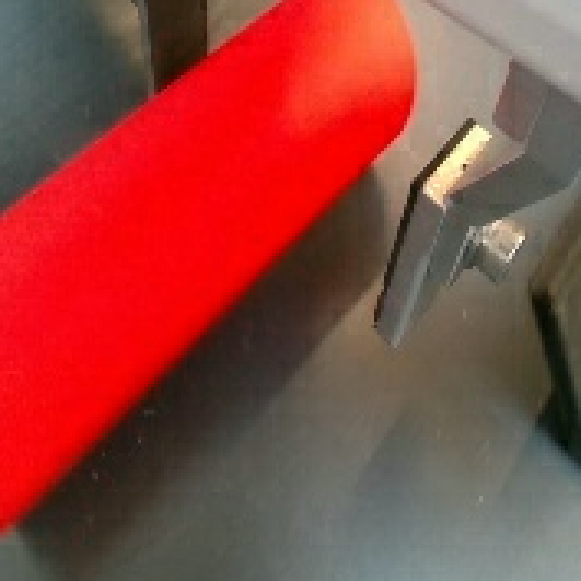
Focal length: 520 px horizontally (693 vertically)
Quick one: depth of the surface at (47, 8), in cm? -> 15.9
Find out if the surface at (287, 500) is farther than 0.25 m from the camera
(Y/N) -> N
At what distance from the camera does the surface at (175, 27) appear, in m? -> 0.155
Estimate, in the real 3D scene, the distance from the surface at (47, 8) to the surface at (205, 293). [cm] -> 9.4
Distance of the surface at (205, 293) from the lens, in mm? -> 130
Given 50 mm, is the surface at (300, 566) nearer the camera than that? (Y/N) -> N
